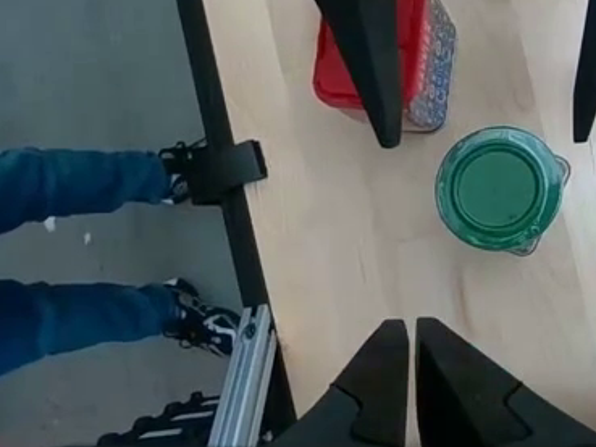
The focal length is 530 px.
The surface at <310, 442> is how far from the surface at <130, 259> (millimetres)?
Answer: 1460 millimetres.
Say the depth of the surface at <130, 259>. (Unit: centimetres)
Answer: 145 centimetres.
